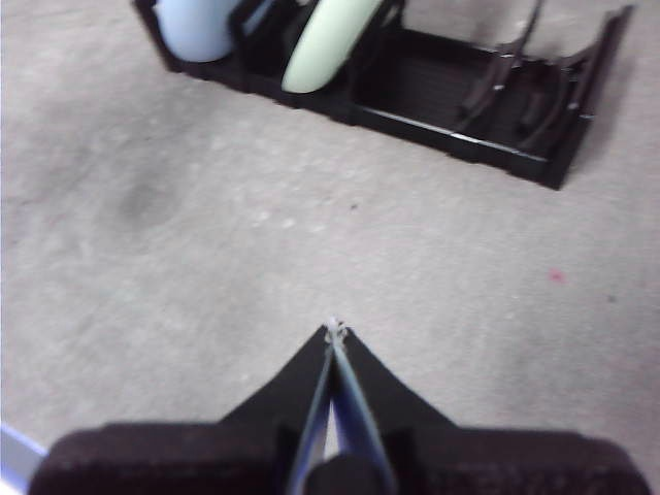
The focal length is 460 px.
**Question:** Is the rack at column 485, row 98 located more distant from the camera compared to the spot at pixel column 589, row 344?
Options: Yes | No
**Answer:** Yes

